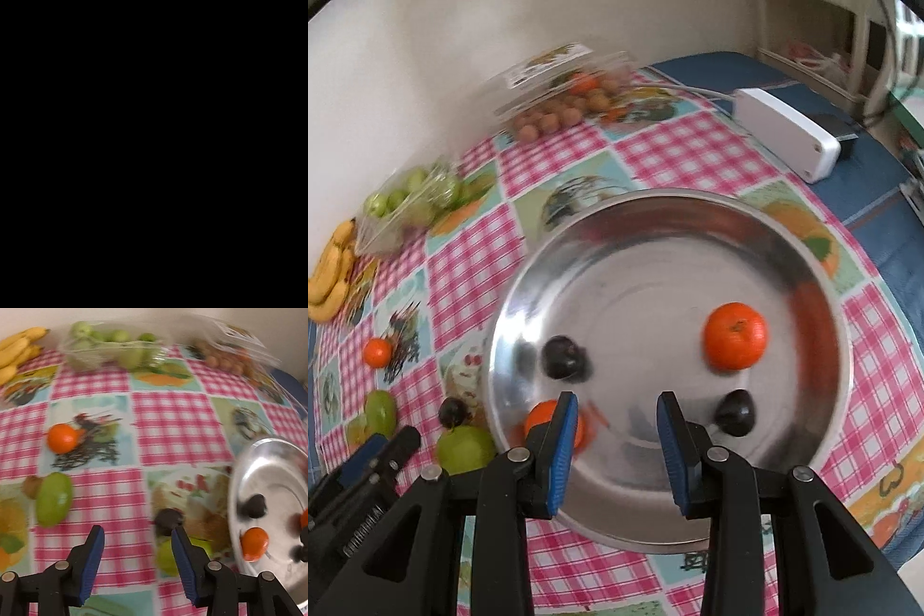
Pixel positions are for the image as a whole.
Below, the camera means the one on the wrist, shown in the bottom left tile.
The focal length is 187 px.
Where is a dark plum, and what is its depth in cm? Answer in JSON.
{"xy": [168, 519], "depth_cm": 16.7}
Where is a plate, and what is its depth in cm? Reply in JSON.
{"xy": [248, 461], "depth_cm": 19.6}
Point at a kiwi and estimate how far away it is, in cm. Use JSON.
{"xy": [32, 486], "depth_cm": 17.0}
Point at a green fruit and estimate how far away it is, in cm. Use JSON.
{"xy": [54, 499], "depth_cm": 15.7}
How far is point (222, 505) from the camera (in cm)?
19.5
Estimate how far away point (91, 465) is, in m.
0.206
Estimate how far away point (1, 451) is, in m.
0.207
